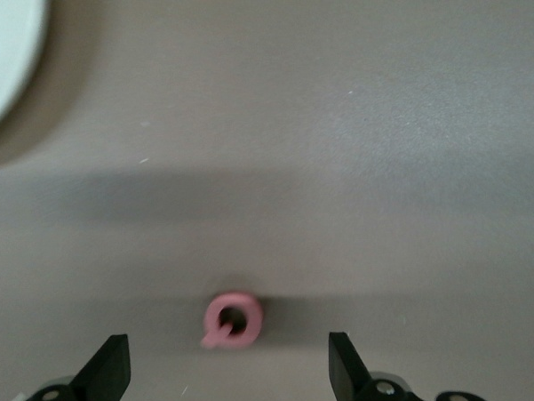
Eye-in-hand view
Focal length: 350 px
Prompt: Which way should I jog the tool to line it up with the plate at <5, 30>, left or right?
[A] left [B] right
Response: A

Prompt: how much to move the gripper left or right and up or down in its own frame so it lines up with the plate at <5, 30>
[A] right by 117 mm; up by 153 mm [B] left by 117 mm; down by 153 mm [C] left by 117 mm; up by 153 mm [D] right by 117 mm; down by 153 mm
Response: C

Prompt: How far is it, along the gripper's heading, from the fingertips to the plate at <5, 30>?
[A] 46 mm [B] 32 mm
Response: B

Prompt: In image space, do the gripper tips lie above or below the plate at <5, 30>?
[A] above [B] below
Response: B

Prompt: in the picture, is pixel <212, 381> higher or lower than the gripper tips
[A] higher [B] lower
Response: B

